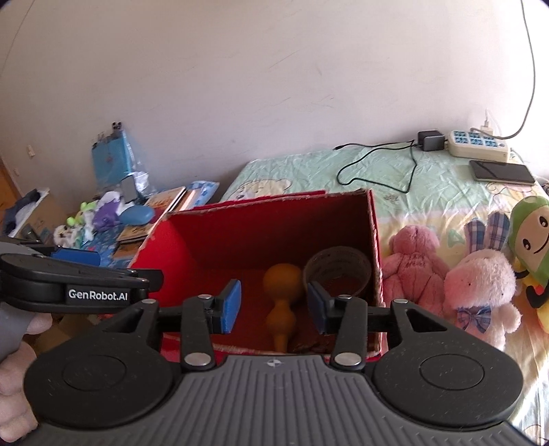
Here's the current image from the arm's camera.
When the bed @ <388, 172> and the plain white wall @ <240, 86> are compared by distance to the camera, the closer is the bed.
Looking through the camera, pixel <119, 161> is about 786 mm away.
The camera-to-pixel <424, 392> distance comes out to 41 mm.
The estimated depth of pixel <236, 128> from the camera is 699 mm.
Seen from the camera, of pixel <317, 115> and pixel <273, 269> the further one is pixel <317, 115>.
